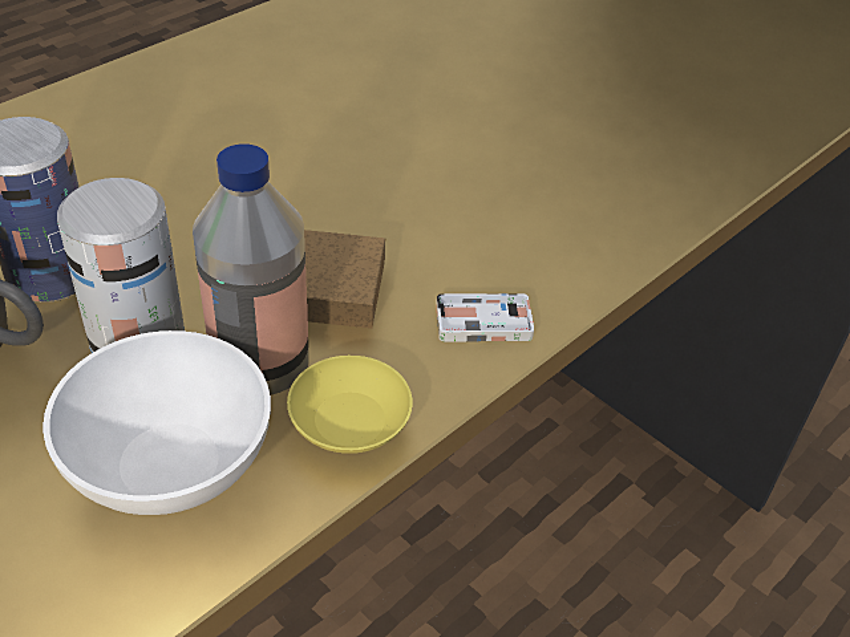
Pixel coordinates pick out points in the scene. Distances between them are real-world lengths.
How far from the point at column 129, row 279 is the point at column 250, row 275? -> 8 centimetres
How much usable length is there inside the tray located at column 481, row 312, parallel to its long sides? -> 7 centimetres
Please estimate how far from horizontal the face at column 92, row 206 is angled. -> 0°
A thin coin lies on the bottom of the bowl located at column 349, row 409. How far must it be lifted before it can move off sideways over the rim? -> 2 centimetres
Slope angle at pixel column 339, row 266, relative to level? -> 0°
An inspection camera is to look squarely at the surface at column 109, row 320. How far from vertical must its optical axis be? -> 90°
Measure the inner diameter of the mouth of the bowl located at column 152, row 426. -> 12 centimetres
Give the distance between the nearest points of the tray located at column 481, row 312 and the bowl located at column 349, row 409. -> 6 centimetres
